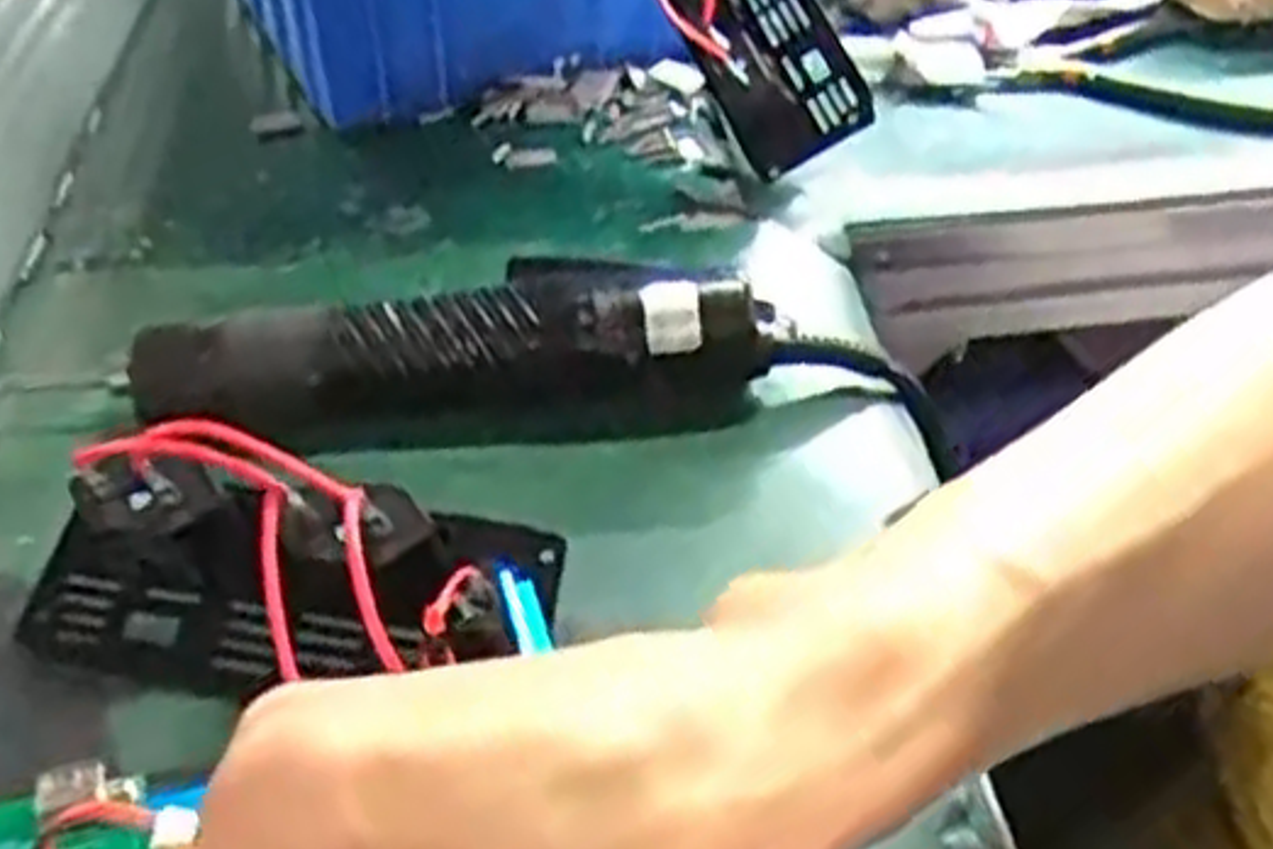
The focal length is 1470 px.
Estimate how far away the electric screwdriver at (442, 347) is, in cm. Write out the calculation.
Opposite edges: (129, 359), (763, 339)
Real size parallel to the image plane ≈ 20.2 cm
Size in the image = √((763 - 129)² + (359 - 339)²) = 634 px
Distance = focal length · real size / size in the image = 1470 · 20.2 / 634 = 46.8 cm
